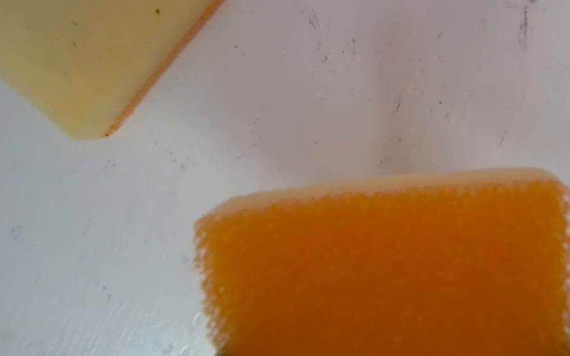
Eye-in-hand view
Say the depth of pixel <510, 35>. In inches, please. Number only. 6.0
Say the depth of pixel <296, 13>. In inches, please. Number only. 6.6
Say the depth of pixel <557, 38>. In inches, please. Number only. 5.9
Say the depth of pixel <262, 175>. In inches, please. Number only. 6.9
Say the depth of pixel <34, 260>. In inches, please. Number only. 7.5
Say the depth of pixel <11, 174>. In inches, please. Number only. 7.5
